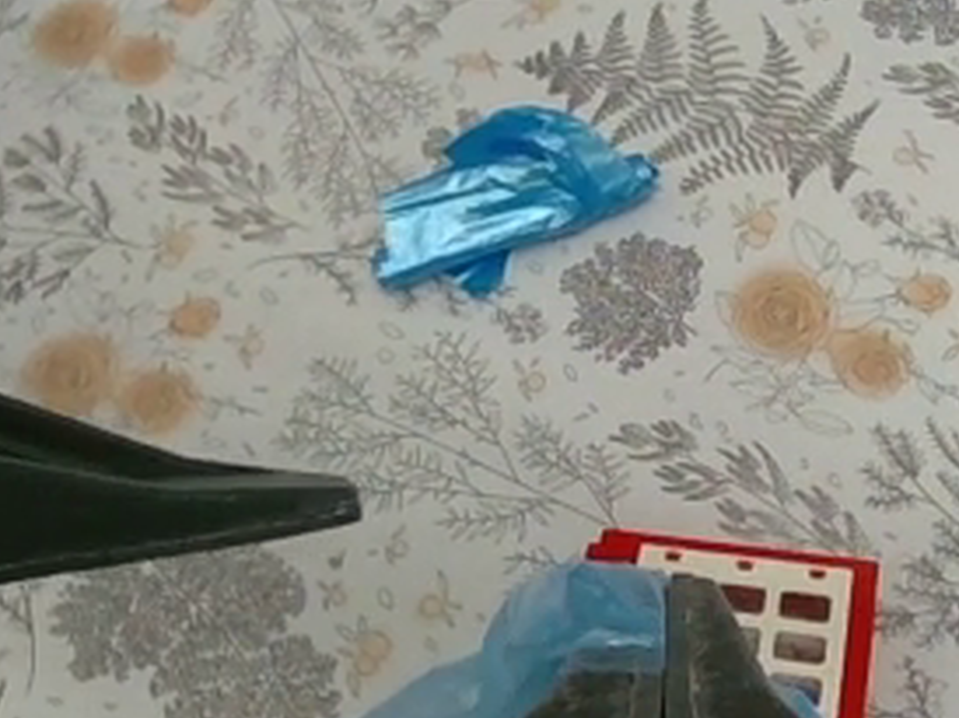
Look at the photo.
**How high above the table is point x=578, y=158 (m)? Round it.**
0.03 metres

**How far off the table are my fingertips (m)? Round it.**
0.33 metres

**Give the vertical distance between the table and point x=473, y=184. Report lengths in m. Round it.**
0.03 metres

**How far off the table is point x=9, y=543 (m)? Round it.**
0.32 metres

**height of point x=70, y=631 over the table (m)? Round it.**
0.00 metres

